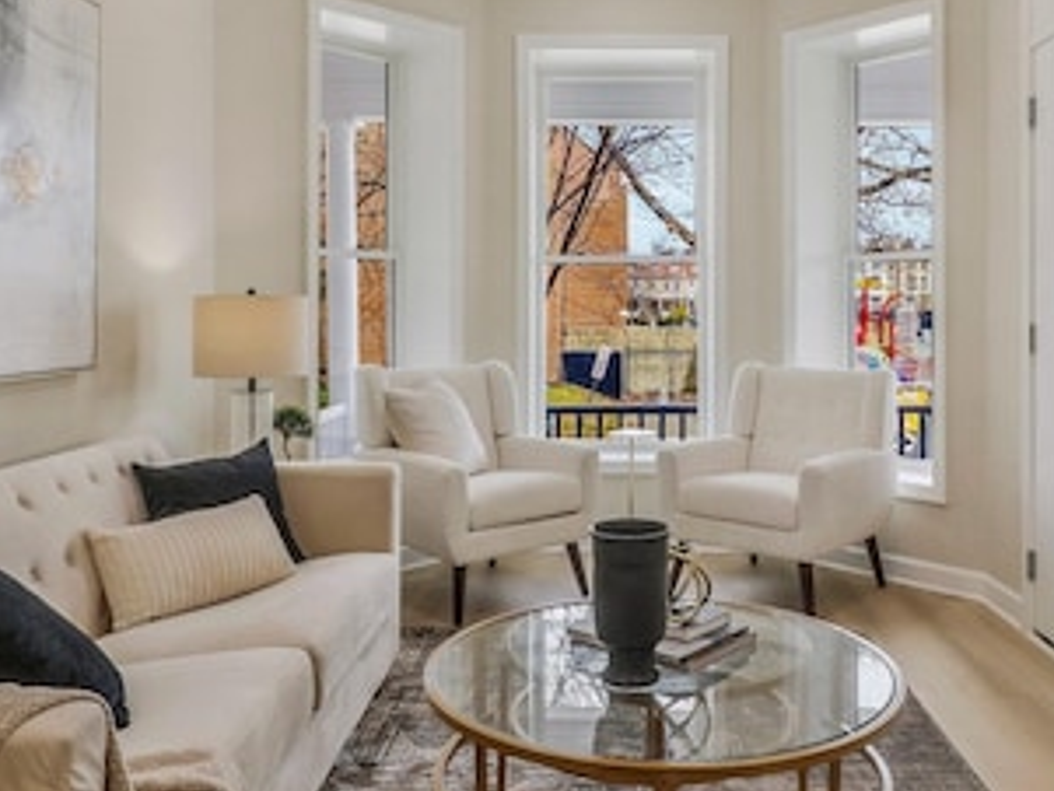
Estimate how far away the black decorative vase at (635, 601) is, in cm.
202.9
